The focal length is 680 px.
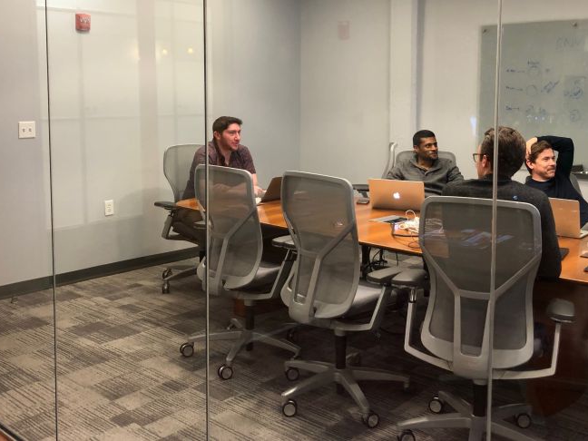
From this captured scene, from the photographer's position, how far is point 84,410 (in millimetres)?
2928

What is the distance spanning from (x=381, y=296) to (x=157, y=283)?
2.67 ft

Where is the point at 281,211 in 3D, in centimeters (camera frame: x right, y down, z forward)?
(-4, -3, 247)

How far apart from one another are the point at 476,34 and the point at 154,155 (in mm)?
1345

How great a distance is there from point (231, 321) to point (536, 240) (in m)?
1.17

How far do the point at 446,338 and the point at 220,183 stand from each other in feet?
3.10

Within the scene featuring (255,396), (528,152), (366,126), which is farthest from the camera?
(255,396)

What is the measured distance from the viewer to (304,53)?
1966mm

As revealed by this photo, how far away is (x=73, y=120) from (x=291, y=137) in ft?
3.88

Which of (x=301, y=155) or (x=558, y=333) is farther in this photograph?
(x=301, y=155)

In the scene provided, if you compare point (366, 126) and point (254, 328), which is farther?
point (254, 328)

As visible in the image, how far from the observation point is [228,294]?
2551mm

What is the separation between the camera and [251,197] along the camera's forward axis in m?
2.43

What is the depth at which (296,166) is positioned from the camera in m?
2.16

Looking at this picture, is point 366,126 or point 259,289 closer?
point 366,126

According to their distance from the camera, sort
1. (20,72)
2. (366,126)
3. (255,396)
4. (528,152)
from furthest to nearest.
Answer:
(20,72) > (255,396) > (366,126) > (528,152)

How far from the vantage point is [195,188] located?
249 centimetres

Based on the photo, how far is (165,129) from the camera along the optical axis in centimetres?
250

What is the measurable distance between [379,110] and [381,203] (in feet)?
1.05

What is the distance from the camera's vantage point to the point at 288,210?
2.46 m

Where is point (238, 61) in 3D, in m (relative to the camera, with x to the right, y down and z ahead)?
(-0.18, -0.51, 2.18)

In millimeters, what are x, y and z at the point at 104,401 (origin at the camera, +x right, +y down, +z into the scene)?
(-775, 742, 2816)

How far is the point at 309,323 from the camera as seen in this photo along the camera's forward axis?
2593mm
